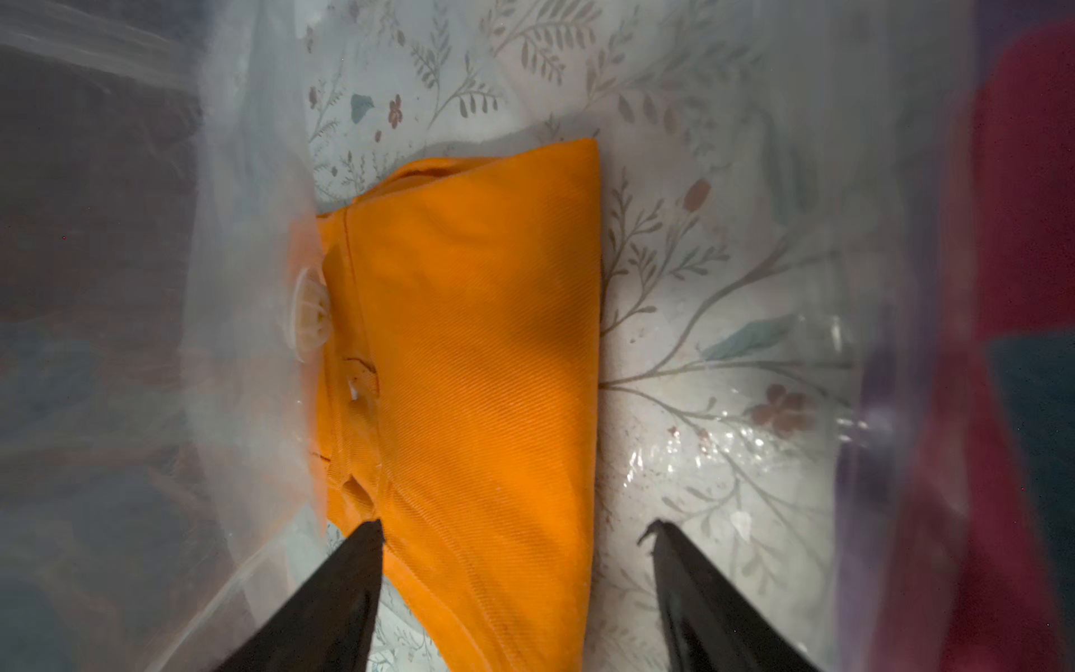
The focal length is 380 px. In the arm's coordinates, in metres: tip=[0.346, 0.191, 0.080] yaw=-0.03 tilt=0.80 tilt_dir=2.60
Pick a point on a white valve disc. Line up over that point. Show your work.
White valve disc: pixel (312, 317)
Going straight down, the gripper lands at: (641, 456)
Offset right in the picture ≈ -0.177 m
Offset up in the picture ≈ 0.044 m
Picture right, in the arm's axes = (cos(yaw), sin(yaw)) = (cos(-0.03), sin(-0.03)) = (1.000, -0.030)
Picture up, in the arm's axes = (-sin(yaw), cos(yaw)) = (0.030, 1.000)
Move = offset right · picture right + offset up · picture up = -0.177 · (1.000, -0.030) + 0.044 · (0.030, 1.000) = (-0.176, 0.049) m
Target = tip + move = (0.346, 0.191) + (-0.176, 0.049) = (0.170, 0.240) m
Distance to move = √((-0.176)² + 0.049²) = 0.183 m
Already lined up (within 0.02 m)? 0.183 ≥ 0.02, so no
